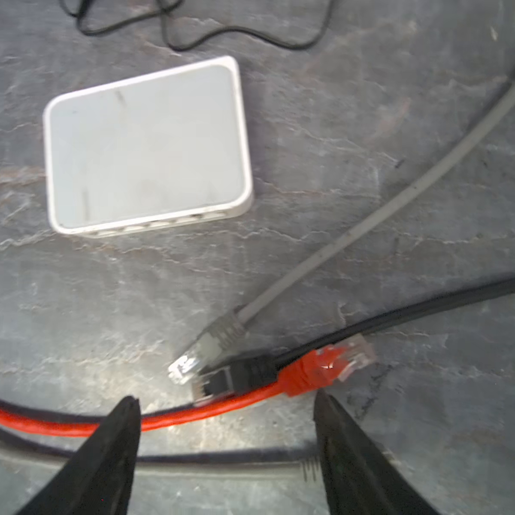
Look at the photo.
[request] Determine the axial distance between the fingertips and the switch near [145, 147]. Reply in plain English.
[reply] 3.4 in.
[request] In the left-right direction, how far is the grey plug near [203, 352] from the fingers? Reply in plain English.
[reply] 0.4 in left, more or less.
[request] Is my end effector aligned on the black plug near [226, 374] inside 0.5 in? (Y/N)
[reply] N
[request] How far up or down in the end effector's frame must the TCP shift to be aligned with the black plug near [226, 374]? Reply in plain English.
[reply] It's 1.1 in down.
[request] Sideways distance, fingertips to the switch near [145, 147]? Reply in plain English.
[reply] About 1.5 in left.
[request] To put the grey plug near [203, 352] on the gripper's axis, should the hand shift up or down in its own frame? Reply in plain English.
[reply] Move the gripper down.
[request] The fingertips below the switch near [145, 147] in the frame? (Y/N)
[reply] Y.
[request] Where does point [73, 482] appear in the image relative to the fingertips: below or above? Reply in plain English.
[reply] Point [73, 482] appears below the fingertips in the image.
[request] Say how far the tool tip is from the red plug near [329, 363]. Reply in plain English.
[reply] 2.1 in from the fingertips.
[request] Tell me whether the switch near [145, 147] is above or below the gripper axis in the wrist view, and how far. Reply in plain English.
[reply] Should be 2.6 in up.
